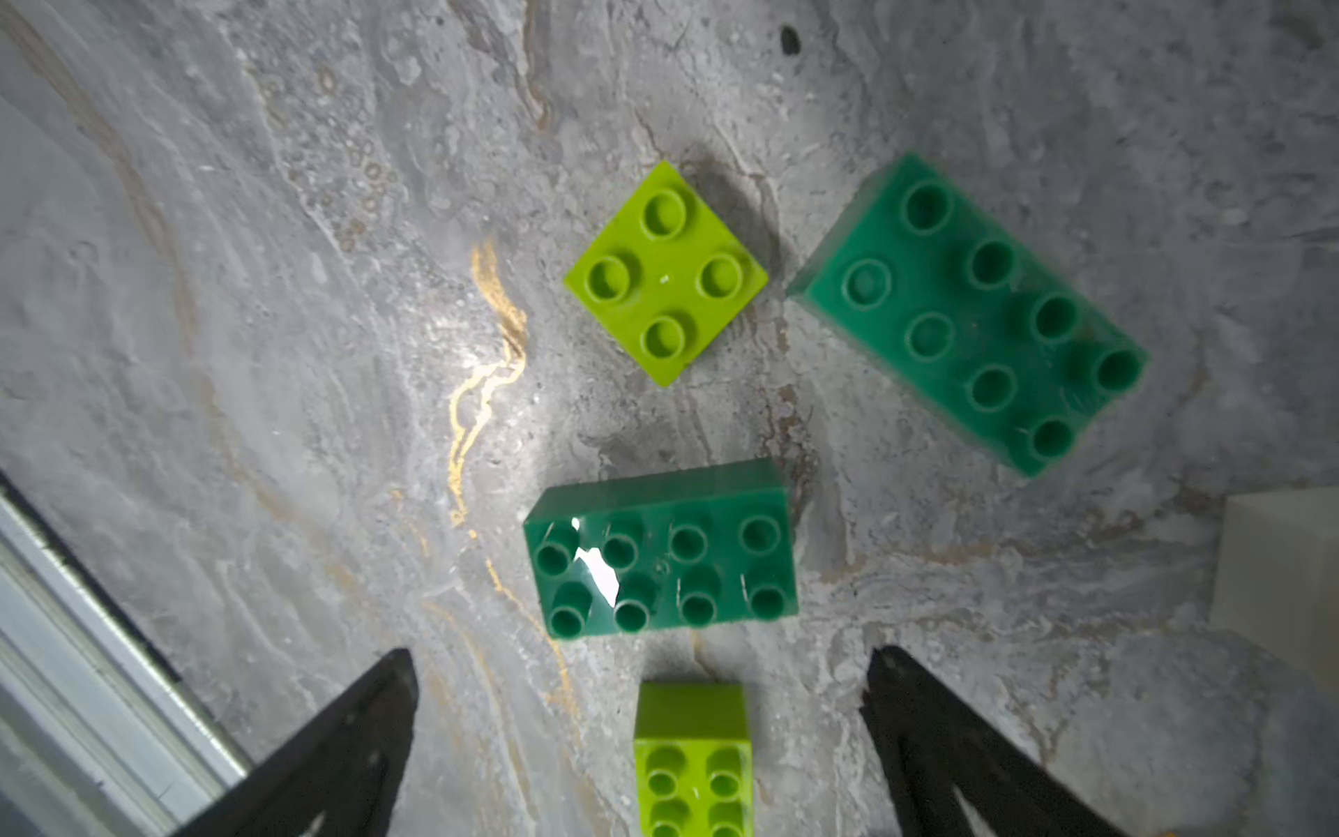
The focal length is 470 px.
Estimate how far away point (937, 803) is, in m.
0.079
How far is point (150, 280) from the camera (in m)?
0.122
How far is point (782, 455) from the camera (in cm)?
12.1
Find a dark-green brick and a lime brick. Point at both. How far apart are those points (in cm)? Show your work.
Dark-green brick: pixel (662, 550), depth: about 10.7 cm
Lime brick: pixel (692, 754), depth: about 12.2 cm
Gap in the image plane: about 5.5 cm
Depth gap = 12.2 - 10.7 = 1.5 cm
Straight-line distance = sqrt(gap in the image plane^2 + depth gap^2) = sqrt(5.5^2 + 1.5^2) = 5.7 cm
